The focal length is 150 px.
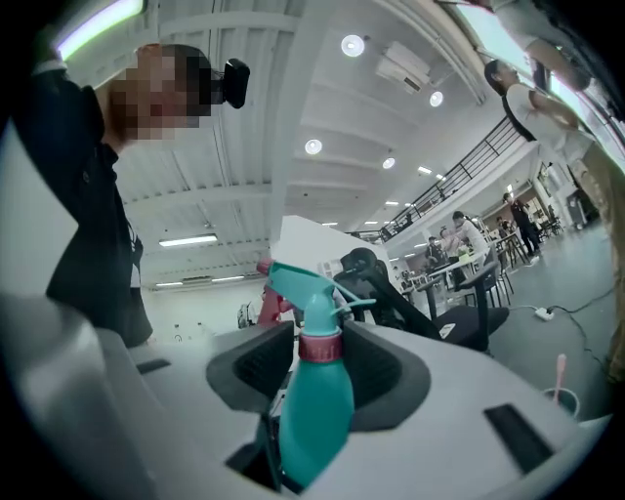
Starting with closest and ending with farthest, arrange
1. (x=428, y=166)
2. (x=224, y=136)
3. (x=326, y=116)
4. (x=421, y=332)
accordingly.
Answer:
(x=421, y=332) < (x=224, y=136) < (x=326, y=116) < (x=428, y=166)

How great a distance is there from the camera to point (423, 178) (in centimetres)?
578.5

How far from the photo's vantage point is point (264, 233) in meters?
3.401

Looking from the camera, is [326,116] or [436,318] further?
[326,116]

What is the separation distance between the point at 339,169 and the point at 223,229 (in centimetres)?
481.7

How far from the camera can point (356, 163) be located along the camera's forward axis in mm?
5306

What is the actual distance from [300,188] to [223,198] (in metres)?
4.382

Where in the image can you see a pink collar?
[320, 347]

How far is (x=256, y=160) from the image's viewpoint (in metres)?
1.625

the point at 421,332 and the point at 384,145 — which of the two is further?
the point at 384,145

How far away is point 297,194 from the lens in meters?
6.069

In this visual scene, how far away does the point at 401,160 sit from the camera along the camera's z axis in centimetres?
523.3

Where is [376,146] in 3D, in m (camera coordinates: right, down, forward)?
(2.222, -3.914, 4.770)

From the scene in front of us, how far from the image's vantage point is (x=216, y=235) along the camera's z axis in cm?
235.7

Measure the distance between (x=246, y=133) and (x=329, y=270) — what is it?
3.562m

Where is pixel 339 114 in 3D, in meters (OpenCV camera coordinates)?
(0.628, -4.015, 3.479)

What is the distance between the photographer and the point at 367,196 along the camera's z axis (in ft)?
22.562

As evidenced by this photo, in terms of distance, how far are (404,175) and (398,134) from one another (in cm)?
207.2
